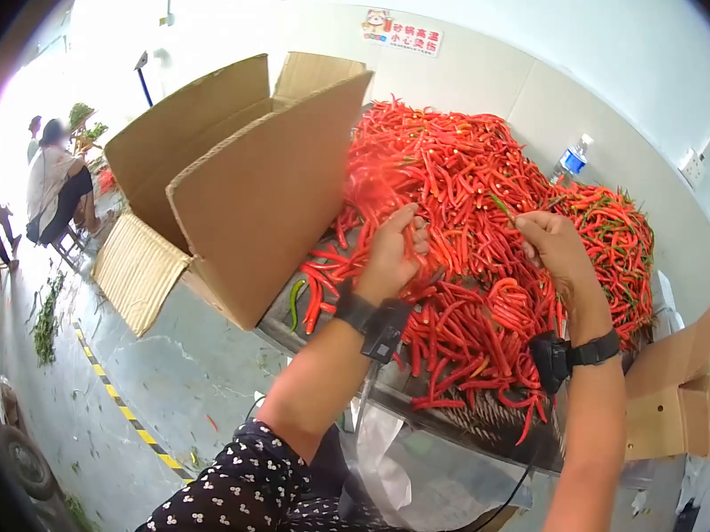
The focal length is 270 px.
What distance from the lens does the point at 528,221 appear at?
10.50 inches

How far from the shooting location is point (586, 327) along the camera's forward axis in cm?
19.8

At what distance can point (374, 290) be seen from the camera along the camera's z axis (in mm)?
338

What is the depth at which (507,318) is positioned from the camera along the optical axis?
37.7 centimetres

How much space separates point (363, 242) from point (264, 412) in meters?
0.276

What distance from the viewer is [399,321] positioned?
0.958 feet

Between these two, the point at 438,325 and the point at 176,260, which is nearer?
the point at 176,260

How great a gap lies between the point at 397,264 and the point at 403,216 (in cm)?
7.0

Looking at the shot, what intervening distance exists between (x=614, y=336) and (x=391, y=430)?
0.330 m

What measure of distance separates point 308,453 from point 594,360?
0.315 meters

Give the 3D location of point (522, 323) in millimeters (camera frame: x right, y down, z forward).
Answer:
(267, 90, 370)

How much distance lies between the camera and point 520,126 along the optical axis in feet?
2.611

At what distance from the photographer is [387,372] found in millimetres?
336

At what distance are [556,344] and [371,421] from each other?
27.5 centimetres

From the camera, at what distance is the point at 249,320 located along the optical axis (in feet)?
1.078

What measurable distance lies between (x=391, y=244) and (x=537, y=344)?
21.3 centimetres

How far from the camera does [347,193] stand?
0.468 meters

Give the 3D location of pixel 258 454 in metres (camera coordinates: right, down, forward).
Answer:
(-0.090, 0.164, 0.188)

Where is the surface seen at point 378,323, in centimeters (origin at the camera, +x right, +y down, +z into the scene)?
(2.5, 6.3, 29.4)
